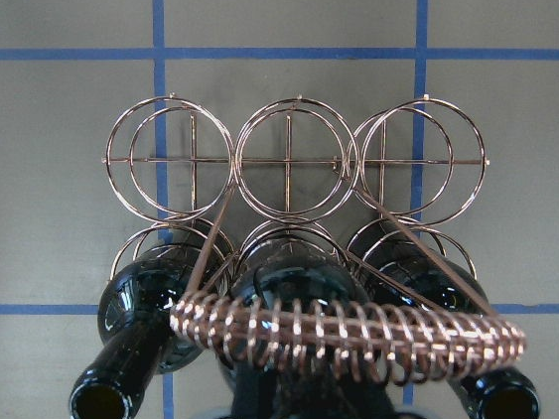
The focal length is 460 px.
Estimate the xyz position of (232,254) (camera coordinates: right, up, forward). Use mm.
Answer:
(-35, -34, 348)

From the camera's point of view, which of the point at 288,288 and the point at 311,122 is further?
the point at 311,122

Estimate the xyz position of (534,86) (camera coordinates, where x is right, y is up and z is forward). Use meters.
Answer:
(0.233, 0.112, 0.422)

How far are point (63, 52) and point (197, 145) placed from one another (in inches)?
5.73

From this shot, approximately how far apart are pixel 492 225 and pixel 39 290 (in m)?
0.44

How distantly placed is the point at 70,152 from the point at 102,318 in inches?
8.31

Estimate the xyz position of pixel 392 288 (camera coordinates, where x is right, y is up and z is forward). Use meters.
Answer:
(0.070, -0.049, 0.285)

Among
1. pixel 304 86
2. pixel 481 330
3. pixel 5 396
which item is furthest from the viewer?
pixel 5 396

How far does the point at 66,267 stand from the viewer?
1.429 feet

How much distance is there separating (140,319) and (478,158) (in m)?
0.34

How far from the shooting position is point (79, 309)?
17.37 inches

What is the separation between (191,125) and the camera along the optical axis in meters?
0.42

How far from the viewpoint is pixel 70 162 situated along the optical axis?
42.4cm

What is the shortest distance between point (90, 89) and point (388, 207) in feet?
0.97

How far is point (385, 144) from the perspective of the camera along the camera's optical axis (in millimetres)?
426

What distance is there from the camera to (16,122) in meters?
0.42

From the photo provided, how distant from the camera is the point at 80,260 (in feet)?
1.43

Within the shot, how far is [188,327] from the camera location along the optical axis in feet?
0.39

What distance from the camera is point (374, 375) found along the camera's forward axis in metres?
0.12

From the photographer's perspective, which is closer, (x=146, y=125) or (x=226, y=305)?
(x=226, y=305)

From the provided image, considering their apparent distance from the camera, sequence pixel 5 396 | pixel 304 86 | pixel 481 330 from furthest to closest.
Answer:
pixel 5 396 > pixel 304 86 > pixel 481 330

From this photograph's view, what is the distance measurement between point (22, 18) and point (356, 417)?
17.57 inches

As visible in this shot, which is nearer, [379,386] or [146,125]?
[379,386]
